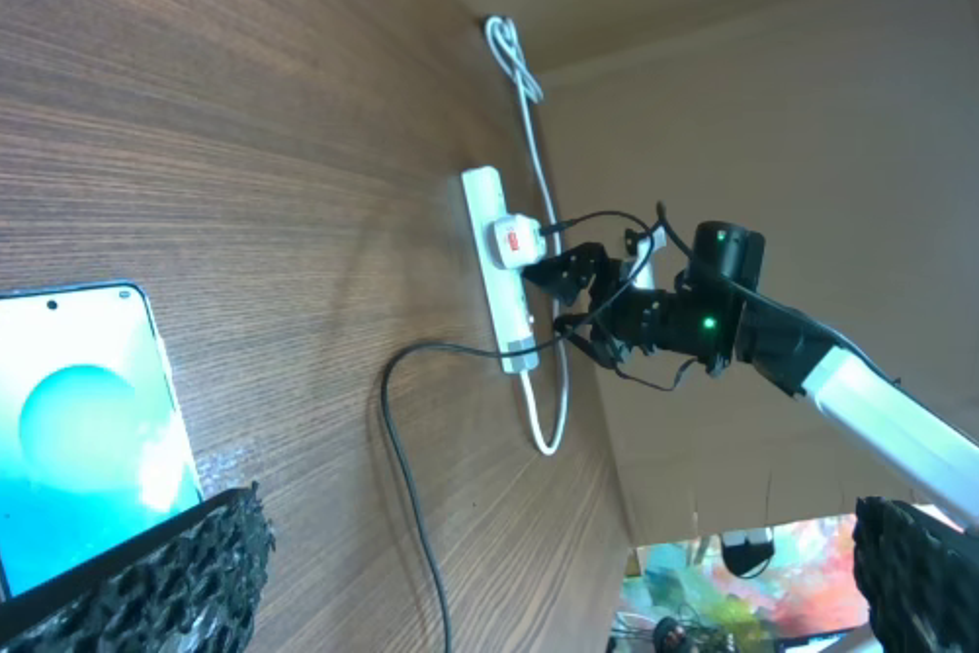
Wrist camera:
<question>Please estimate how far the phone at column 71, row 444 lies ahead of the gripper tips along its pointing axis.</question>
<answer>9.1 centimetres</answer>
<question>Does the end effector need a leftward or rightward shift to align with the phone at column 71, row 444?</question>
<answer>left</answer>
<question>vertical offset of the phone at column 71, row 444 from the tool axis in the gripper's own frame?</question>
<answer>down: 5.8 centimetres</answer>
